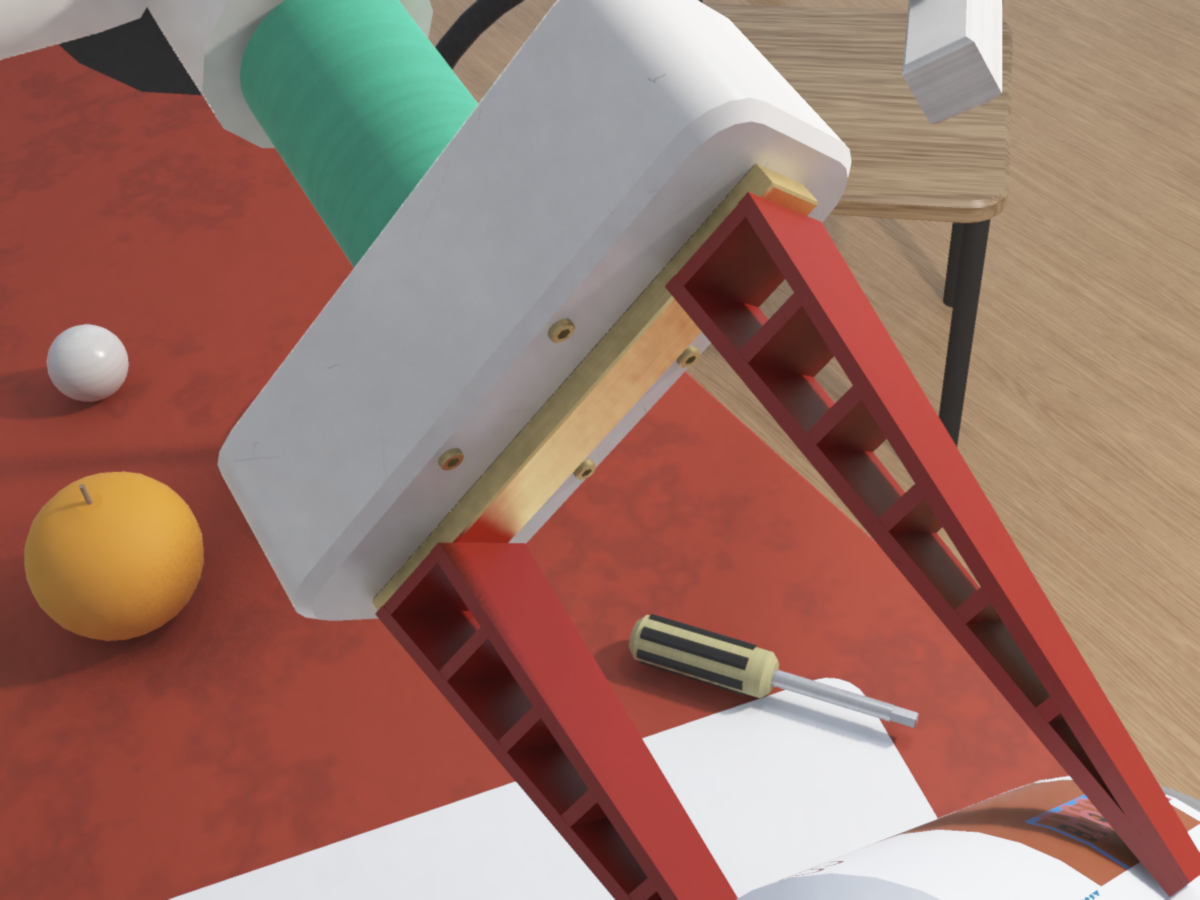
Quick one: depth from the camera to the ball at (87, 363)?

The ball at (87, 363) sits about 714 millimeters away.

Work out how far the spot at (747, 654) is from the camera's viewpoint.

Approximately 570 millimeters.

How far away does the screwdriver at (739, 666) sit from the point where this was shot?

The camera is 568 millimeters from the screwdriver at (739, 666).

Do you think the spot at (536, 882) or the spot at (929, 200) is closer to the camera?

The spot at (536, 882) is closest.

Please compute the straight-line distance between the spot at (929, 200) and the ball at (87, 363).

Roughly 1045 millimeters.

